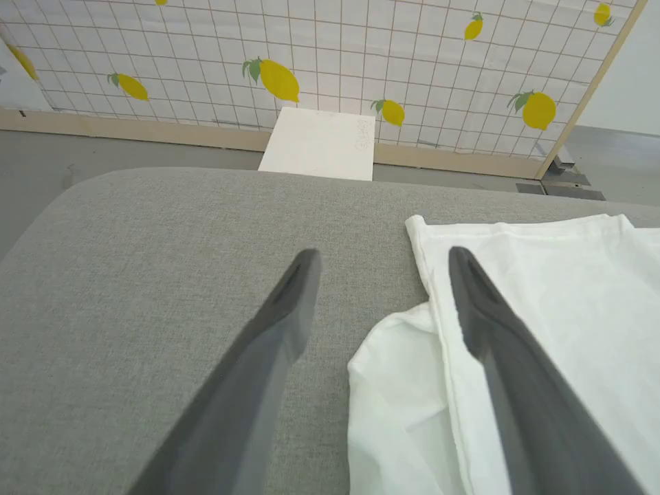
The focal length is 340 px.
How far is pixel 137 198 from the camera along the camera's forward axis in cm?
33.8

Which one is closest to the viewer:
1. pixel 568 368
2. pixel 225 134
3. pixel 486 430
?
pixel 486 430

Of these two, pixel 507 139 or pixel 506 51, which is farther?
pixel 507 139

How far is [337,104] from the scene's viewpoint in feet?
2.55

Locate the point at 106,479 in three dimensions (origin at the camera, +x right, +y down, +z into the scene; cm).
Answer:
(-12.1, 12.6, 19.4)

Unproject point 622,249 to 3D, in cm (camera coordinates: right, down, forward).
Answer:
(26.1, 0.2, 26.9)

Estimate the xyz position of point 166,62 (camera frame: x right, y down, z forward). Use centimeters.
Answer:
(-35.5, -40.4, 75.5)

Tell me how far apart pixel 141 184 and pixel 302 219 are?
0.556ft

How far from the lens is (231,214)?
12.52 inches

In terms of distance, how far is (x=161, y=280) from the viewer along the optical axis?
0.27 meters

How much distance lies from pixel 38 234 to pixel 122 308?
5.10 inches

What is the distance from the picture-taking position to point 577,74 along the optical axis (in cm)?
63.8

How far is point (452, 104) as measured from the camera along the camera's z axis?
2.426 feet

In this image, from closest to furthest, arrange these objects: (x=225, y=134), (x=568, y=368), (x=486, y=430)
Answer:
(x=486, y=430)
(x=568, y=368)
(x=225, y=134)

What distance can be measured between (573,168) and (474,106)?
41.5cm

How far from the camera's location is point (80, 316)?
257 millimetres

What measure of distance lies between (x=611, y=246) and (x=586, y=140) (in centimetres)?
93.0

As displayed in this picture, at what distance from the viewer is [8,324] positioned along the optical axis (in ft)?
0.84

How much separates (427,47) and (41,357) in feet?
2.43

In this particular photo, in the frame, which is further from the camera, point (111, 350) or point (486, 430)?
point (111, 350)

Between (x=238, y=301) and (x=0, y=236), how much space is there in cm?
84.7

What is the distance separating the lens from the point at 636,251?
0.26 metres

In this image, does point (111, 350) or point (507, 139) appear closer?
point (111, 350)
